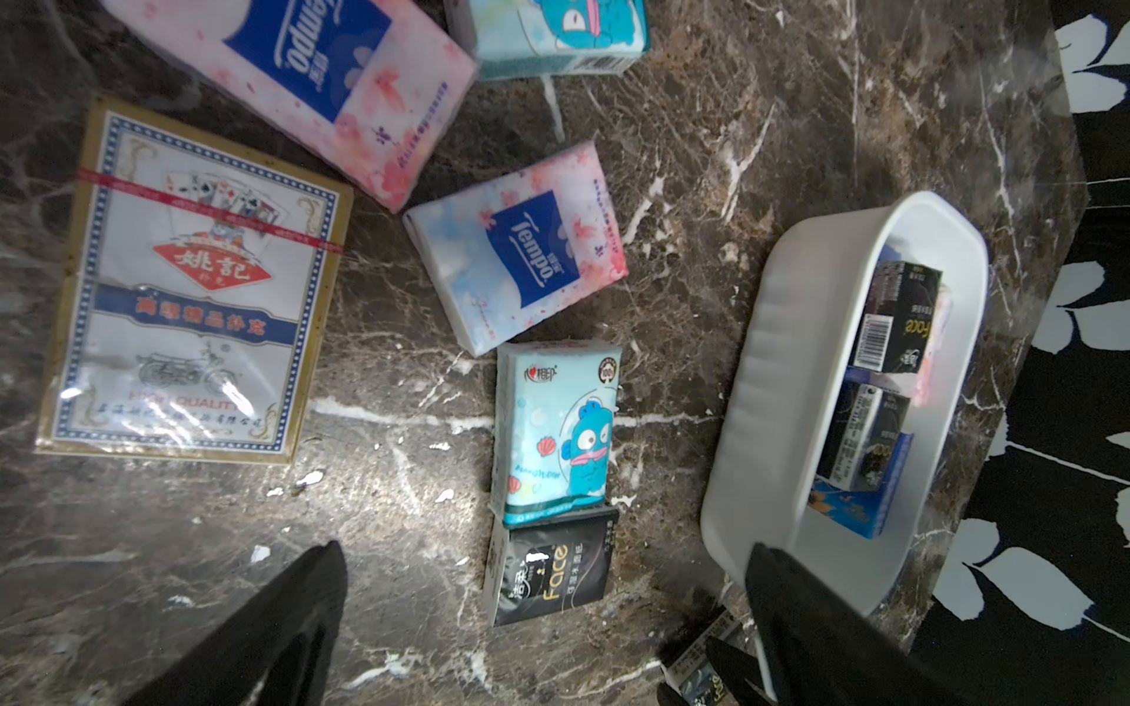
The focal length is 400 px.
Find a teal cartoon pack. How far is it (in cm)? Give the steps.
Position in the image: (555, 405)
Edges: (551, 515), (560, 342)
Apparent size = √((560 - 551)² + (515 - 342)²) = 173 px
Physical size ≈ 7.2 cm
Distance from the camera = focal length × physical size / apparent size = 400 × 7.2 / 173 = 16.6 cm
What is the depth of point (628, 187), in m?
0.195
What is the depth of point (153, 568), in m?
0.134
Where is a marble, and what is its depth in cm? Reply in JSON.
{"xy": [786, 111], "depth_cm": 23.6}
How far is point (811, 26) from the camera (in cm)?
23.4
